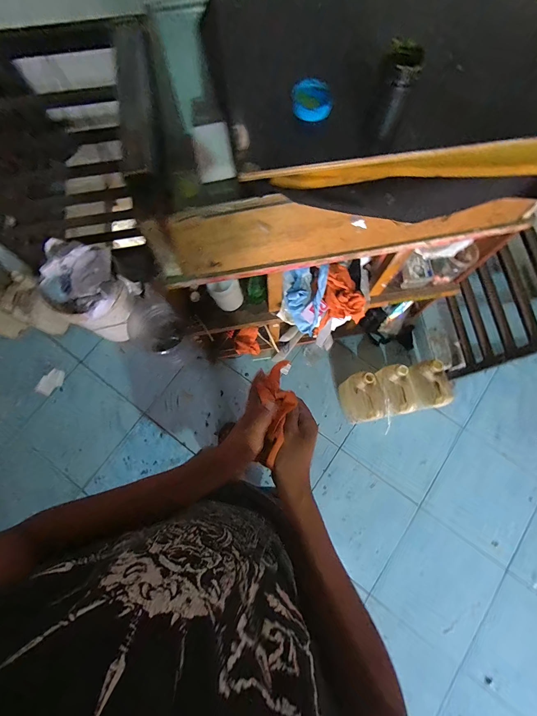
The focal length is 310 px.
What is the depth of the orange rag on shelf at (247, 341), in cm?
143.9
